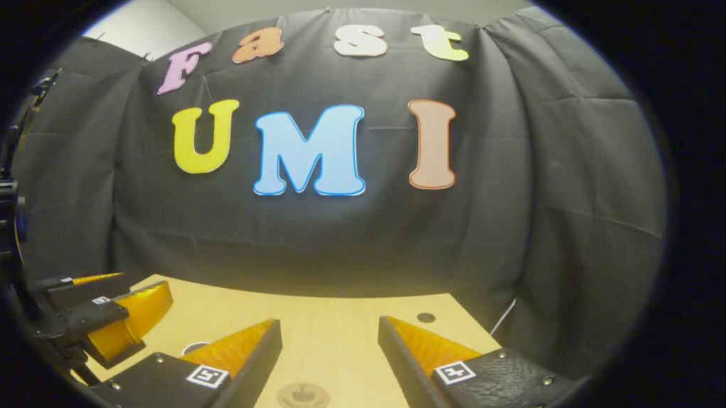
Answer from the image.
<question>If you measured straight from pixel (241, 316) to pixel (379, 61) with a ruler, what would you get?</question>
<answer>Approx. 101.5cm</answer>
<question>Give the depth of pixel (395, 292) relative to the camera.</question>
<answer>Approx. 69.8cm</answer>
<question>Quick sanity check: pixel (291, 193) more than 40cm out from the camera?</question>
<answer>Yes</answer>
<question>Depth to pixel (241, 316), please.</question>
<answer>Approx. 48.1cm</answer>
